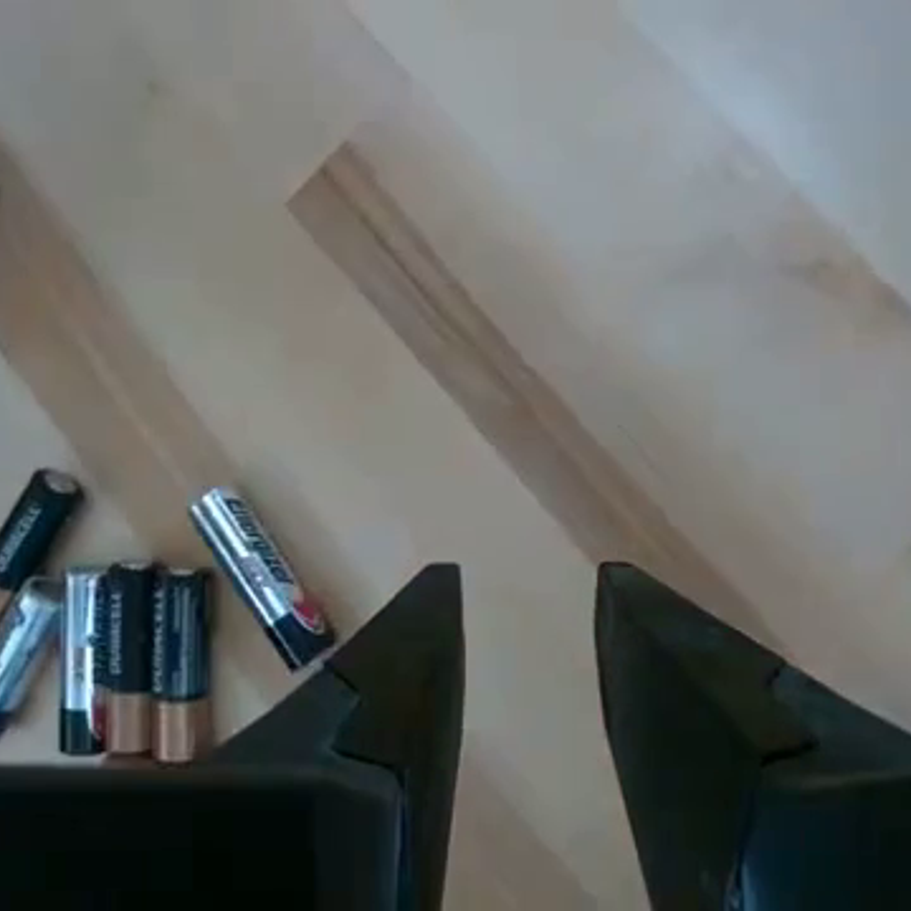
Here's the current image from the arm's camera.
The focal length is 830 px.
Find: distance between gripper tips and the tiny dark battery at pixel <49, 502>. -> approx. 0.158 m
